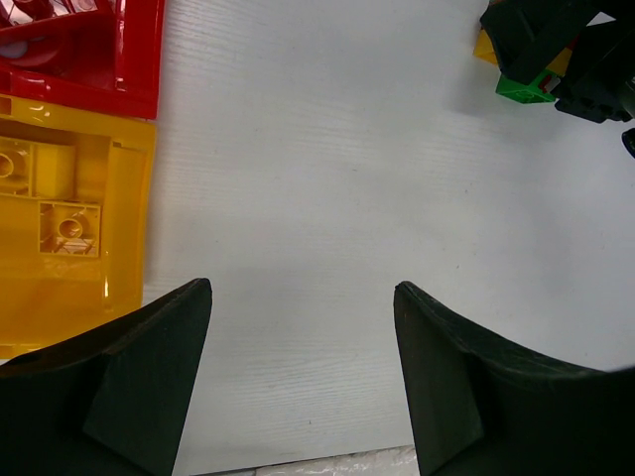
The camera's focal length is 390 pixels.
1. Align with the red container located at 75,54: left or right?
left
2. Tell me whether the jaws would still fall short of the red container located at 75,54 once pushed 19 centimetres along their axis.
No.
